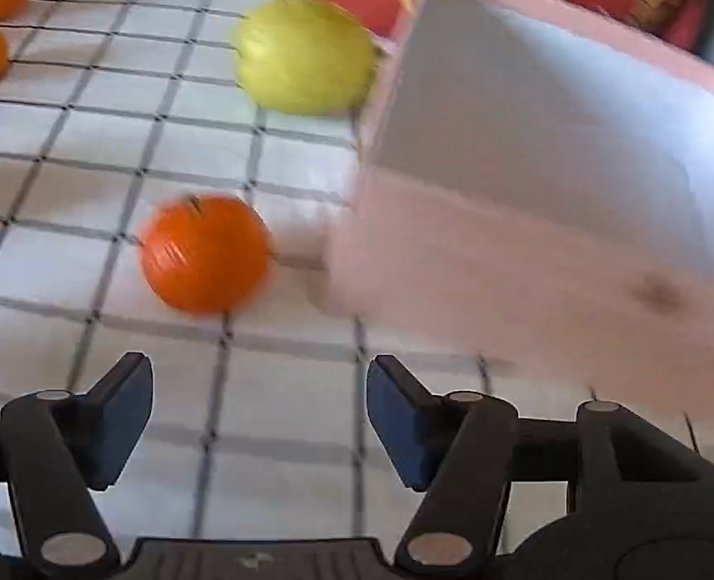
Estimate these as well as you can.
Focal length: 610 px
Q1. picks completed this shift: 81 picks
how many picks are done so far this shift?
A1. 81 picks

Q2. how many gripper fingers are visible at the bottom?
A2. two

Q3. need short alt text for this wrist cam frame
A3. Gripper approaching fruit beside an open box

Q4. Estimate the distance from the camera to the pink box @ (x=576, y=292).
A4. 19.5 centimetres

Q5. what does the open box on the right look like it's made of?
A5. cardboard or stiff paper

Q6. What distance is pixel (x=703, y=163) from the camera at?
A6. 32.6 centimetres

